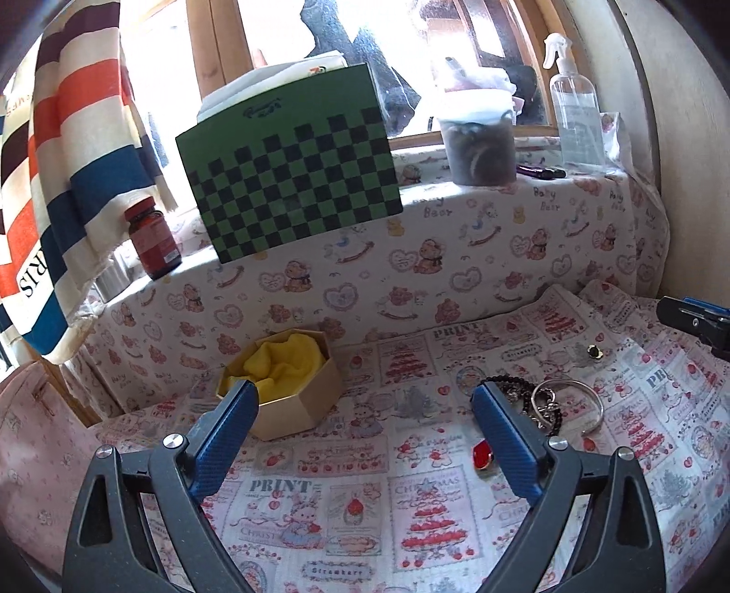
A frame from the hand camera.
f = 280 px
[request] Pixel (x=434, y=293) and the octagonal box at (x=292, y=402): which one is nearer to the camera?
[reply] the octagonal box at (x=292, y=402)
